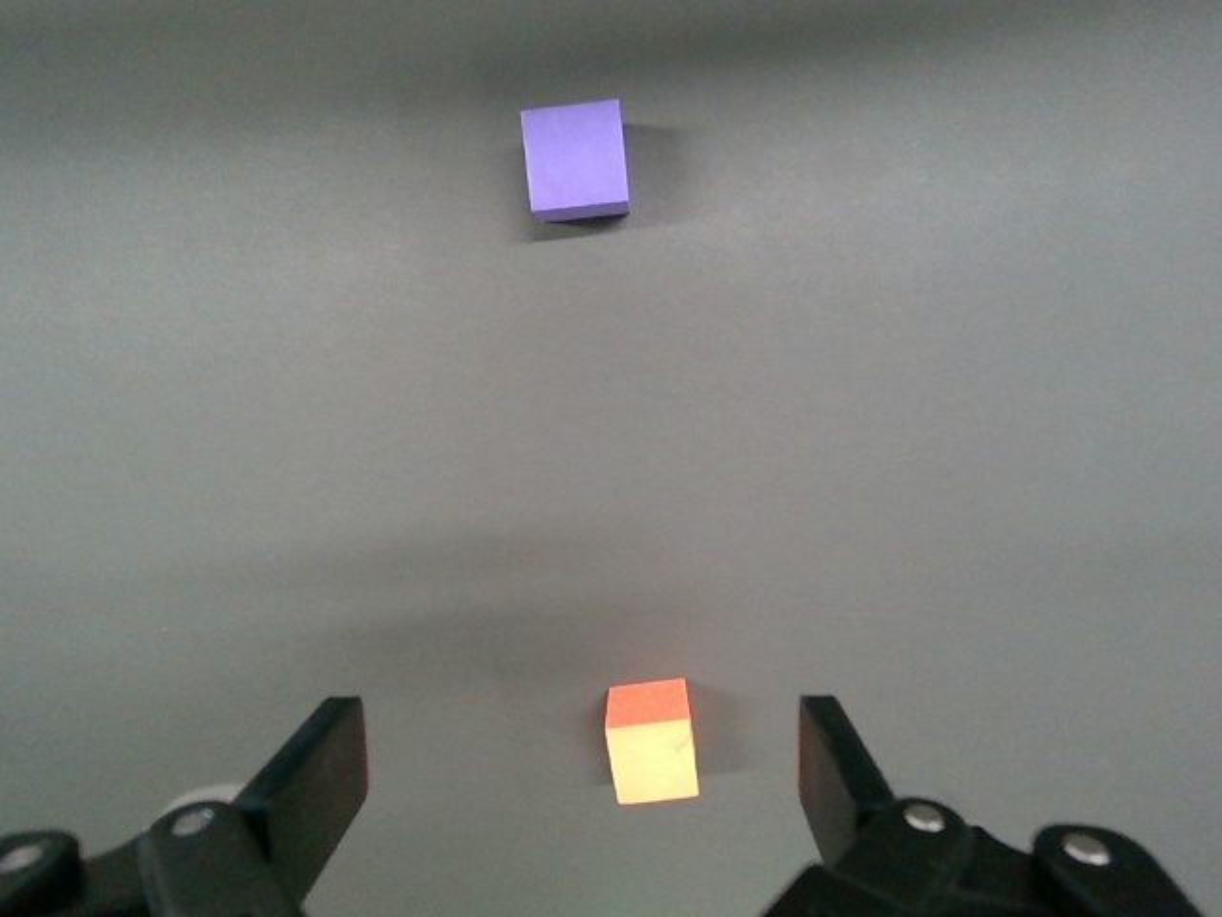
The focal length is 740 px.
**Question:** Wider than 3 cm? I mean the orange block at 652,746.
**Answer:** Yes

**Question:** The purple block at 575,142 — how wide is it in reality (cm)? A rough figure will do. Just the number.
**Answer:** 6

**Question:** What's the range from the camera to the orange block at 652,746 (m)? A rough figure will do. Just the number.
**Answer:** 0.53

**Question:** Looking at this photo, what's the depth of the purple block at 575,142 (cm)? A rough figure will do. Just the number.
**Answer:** 44

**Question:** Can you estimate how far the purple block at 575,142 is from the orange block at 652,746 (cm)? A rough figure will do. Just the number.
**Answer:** 41

